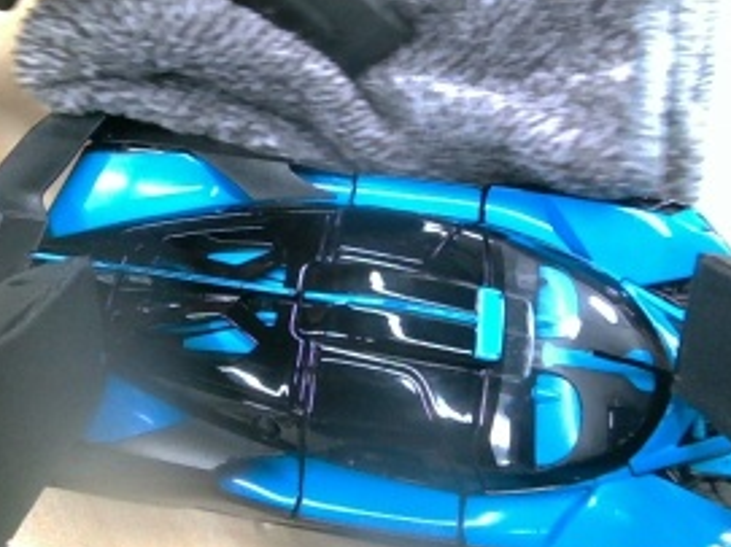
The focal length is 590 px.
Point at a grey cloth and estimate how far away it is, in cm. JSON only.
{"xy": [540, 90], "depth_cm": 11.2}
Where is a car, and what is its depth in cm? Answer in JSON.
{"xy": [389, 343], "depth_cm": 8.8}
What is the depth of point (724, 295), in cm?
7.5
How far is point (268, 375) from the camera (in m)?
0.090
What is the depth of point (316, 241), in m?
0.097
